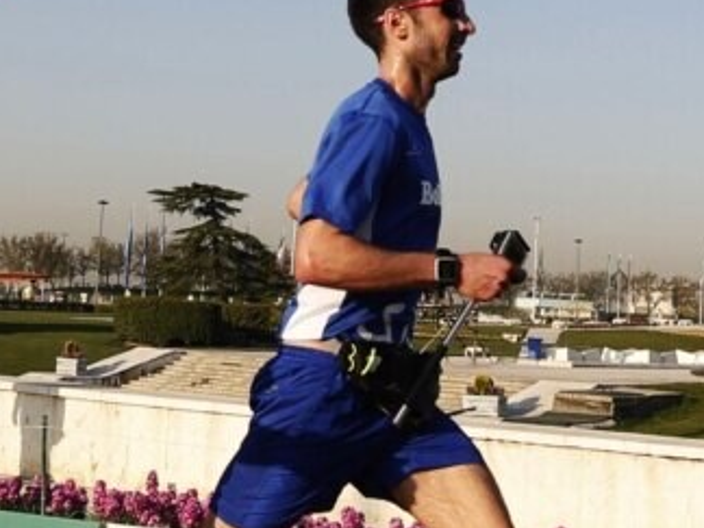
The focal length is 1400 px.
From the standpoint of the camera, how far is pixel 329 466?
162 inches

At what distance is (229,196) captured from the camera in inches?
2582

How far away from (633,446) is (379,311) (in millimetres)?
7730

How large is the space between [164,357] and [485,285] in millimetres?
32577

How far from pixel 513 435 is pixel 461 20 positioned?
8.16m

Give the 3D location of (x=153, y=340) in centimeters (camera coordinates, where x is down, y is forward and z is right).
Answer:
(210, 4011, -518)

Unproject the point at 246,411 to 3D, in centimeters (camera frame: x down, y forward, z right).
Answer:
(145, 1417, -98)

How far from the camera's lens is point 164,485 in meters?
15.2

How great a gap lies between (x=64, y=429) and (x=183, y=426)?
2.06 m

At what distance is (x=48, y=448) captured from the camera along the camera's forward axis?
16710 millimetres

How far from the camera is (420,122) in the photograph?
14.3 ft

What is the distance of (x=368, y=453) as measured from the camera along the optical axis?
4.16 metres

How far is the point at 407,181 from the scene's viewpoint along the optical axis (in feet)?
13.8

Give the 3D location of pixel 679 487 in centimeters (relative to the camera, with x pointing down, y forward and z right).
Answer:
(182, 1110, 263)

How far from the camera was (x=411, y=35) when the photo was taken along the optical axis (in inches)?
174

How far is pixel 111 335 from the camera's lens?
148 feet

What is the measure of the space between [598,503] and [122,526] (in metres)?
4.46
